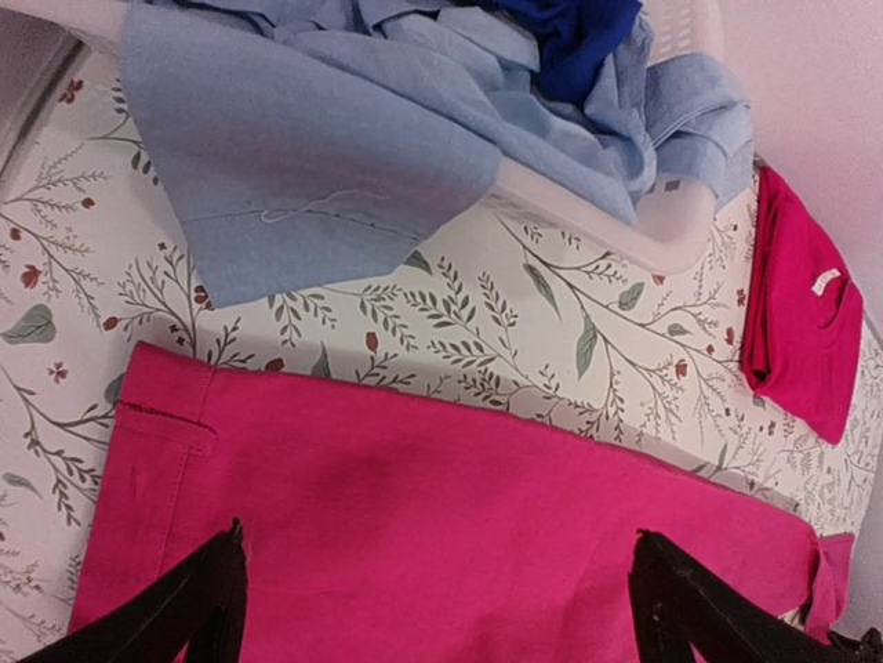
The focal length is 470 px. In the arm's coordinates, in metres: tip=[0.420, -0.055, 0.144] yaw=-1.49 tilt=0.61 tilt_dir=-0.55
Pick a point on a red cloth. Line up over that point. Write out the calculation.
Red cloth: pixel (424, 531)
Spot straight below the gripper: (334, 446)
Offset right in the picture ≈ 0.043 m
Offset up in the picture ≈ -0.048 m
Picture right, in the arm's axes = (cos(yaw), sin(yaw)) = (cos(-1.49), sin(-1.49)) = (0.081, -0.997)
Picture up, in the arm's axes = (-sin(yaw), cos(yaw)) = (0.997, 0.081)
Move = offset right * picture right + offset up * picture up = 0.043 * (0.081, -0.997) + (-0.048) * (0.997, 0.081) = (-0.044, -0.047) m
Goal = tip + move = (0.420, -0.055) + (-0.044, -0.047) = (0.376, -0.102) m
Length of the move = sqrt((-0.044)^2 + (-0.047)^2) = 0.064 m
Lined up already (within 0.02 m)? 0.064 >= 0.02, so no
